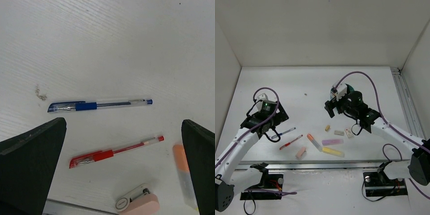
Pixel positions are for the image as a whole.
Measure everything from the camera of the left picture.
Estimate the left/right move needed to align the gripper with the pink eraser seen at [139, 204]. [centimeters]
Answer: Right 2.0 cm
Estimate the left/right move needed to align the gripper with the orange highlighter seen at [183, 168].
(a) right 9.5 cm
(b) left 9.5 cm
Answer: (a) right 9.5 cm
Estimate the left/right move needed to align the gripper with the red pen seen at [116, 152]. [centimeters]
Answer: Left 1.5 cm
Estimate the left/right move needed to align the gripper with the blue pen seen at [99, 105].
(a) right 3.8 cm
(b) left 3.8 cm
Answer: (b) left 3.8 cm
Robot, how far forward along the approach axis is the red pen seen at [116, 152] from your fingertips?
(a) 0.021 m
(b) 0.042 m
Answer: (b) 0.042 m
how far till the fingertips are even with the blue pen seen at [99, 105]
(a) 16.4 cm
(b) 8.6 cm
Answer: (b) 8.6 cm
